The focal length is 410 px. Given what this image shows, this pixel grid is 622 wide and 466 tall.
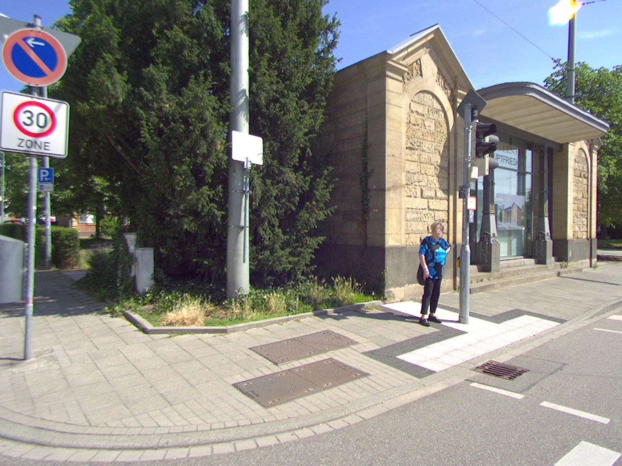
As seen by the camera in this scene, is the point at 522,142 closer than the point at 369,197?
No

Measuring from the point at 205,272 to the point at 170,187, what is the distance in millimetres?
1409

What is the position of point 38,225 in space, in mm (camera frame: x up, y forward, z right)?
(251, 14297, -9060)

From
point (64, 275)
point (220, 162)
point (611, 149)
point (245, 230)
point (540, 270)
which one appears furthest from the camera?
point (611, 149)

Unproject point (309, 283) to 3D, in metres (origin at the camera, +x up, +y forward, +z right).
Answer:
(-0.86, 7.39, -0.02)

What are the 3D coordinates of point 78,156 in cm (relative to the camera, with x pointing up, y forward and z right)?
(134, 772, -421)

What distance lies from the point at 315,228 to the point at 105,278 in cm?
381

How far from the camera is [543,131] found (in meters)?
12.2

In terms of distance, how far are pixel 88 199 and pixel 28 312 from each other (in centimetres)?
202

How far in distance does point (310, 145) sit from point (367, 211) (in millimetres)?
1687

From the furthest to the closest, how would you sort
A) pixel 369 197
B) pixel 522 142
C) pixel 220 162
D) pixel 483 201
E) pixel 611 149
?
1. pixel 611 149
2. pixel 522 142
3. pixel 483 201
4. pixel 369 197
5. pixel 220 162

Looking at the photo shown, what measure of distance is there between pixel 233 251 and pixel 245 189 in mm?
1273

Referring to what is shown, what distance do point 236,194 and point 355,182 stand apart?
2119mm

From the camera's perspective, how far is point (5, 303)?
7.07m

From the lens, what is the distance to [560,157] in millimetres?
13402

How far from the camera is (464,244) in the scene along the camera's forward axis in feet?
33.8

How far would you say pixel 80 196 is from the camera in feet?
27.2

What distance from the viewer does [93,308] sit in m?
6.10

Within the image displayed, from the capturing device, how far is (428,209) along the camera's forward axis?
8500 millimetres

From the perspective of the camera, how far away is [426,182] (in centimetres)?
848

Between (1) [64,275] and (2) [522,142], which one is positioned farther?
(2) [522,142]

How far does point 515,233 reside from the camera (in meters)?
12.5

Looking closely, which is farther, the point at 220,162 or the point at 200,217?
the point at 220,162
